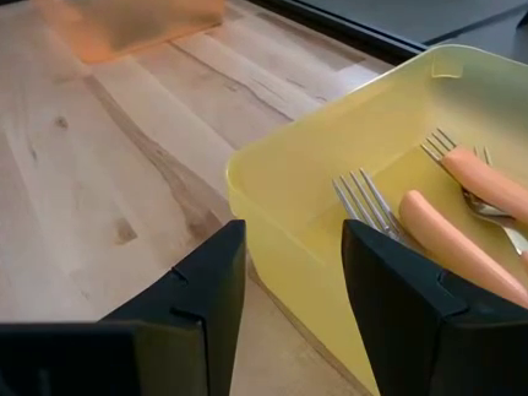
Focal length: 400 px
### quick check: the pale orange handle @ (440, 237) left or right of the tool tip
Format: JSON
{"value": "right"}

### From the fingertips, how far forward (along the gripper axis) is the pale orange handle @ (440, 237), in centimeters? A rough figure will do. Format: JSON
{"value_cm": 8}

